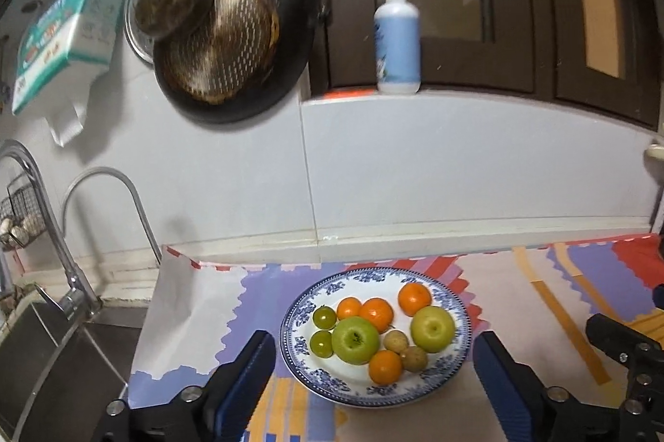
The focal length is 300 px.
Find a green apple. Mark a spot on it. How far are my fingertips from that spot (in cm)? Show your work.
Where the fingertips would meet: pixel (373, 333), depth ≈ 13.1 cm
Green apple: pixel (354, 336), depth ≈ 28.2 cm
Ahead = object depth - fingertip depth = 28.2 - 13.1 = 15.1 cm
Right of the fingertips ≈ -1.9 cm
Down from the fingertips ≈ 4.4 cm
Total distance = √(ahead² + right² + down²) = √(15.1² + (-1.9)² + 4.4²) = 15.8 cm
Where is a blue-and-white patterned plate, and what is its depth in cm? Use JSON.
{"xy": [346, 384], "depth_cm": 26.9}
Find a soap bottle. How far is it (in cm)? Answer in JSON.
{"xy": [397, 19], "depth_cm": 28.2}
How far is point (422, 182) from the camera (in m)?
0.40
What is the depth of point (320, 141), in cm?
36.4
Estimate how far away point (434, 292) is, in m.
0.38
